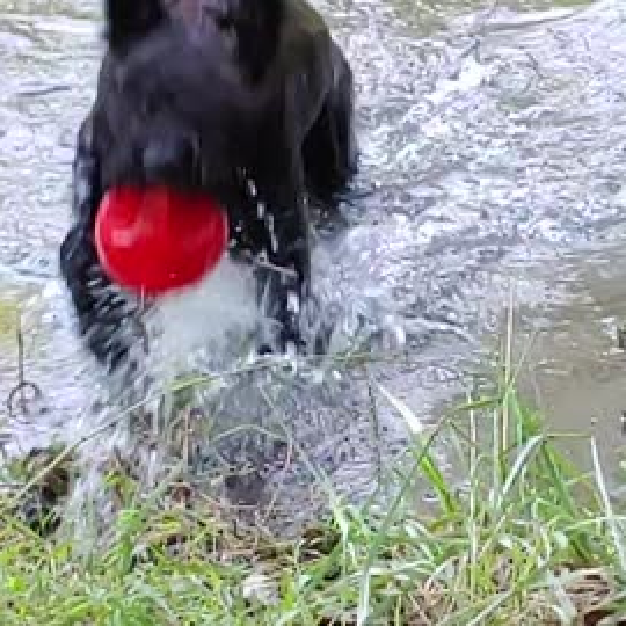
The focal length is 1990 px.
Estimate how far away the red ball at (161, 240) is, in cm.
370.7
